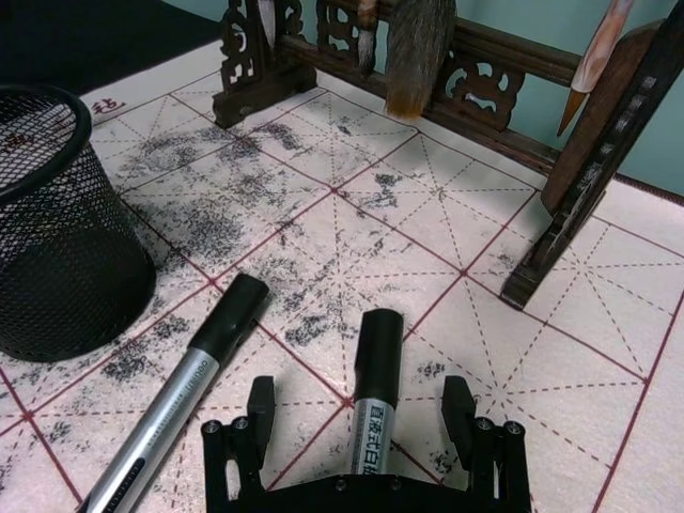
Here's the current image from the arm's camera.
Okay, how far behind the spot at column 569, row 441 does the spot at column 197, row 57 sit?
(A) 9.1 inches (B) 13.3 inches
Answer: A
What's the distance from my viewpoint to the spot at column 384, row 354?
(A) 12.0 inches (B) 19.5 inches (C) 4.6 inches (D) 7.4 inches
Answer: D
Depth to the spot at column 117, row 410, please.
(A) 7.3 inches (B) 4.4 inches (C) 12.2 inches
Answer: A
